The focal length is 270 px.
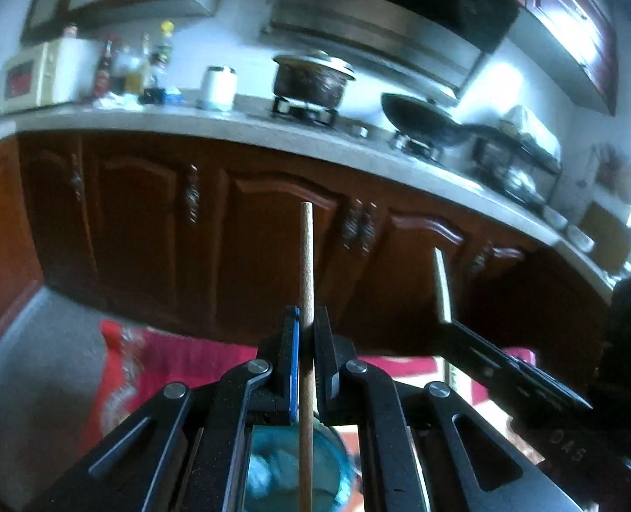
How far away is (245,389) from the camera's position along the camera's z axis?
0.239 feet

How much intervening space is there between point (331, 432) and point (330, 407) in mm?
169

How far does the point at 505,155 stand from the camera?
923mm

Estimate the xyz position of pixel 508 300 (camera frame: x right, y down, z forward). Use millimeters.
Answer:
(759, 179, 847)

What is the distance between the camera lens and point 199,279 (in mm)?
734

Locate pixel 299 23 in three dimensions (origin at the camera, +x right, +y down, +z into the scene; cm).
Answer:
(-4.7, -87.5, 72.5)

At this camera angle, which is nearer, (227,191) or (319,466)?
(319,466)

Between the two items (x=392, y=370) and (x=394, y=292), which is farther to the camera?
(x=394, y=292)

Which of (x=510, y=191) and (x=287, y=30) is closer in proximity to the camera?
(x=287, y=30)

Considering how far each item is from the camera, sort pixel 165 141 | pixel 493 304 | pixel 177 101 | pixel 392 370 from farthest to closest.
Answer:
1. pixel 493 304
2. pixel 177 101
3. pixel 165 141
4. pixel 392 370

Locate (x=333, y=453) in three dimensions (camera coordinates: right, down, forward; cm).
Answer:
(1.8, 17.7, 19.3)

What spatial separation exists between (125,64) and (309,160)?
816 mm

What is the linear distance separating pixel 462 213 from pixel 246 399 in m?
0.734

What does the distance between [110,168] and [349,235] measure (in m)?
0.664

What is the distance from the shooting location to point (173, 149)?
0.524 m

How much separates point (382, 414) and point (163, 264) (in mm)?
791

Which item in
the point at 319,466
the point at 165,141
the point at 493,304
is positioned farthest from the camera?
the point at 493,304

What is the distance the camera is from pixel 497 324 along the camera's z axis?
915mm

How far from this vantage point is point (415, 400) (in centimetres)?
7.4

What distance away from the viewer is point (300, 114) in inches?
29.10

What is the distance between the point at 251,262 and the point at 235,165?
0.265 m

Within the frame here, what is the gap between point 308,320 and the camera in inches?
4.71

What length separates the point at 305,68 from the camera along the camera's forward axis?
58.1 centimetres
